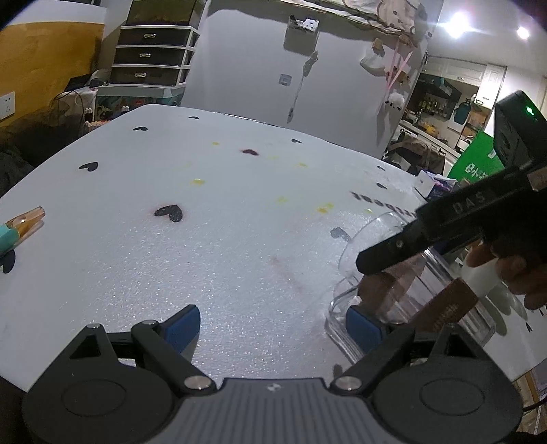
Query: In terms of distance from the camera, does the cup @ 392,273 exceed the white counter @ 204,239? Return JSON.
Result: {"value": false}
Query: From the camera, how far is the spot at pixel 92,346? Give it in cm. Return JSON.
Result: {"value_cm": 7.5}
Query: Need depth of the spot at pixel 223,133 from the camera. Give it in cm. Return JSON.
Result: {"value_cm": 46.9}
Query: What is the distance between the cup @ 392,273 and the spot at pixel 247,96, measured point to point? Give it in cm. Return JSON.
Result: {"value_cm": 120.6}
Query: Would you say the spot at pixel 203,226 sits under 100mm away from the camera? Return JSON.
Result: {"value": false}
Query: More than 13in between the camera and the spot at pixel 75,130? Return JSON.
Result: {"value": true}
